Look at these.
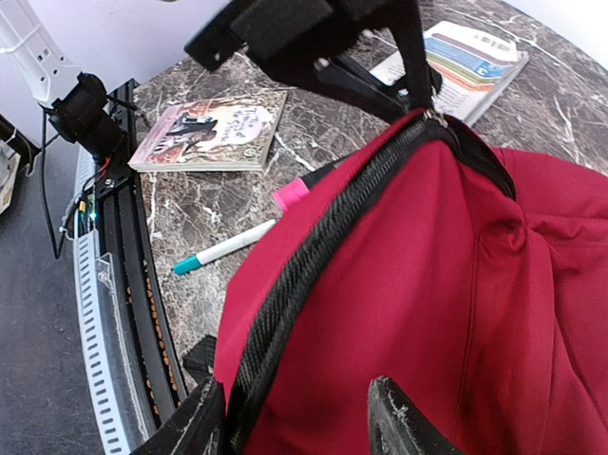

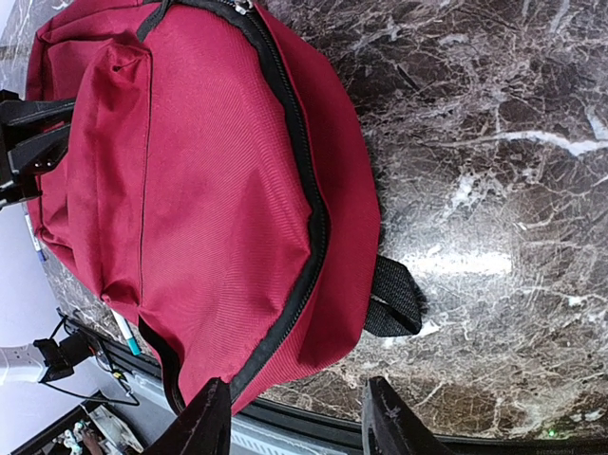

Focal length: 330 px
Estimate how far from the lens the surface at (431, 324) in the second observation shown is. 18.5 cm.
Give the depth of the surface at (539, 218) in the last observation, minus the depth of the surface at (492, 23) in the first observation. -26.0 cm.
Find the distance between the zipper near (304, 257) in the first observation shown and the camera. 9.4 cm.
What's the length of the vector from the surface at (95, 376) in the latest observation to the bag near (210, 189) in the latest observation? 84.3 cm.
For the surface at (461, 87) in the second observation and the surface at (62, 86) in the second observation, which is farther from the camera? The surface at (62, 86) in the second observation.
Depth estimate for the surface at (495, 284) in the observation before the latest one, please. 20.1 cm.
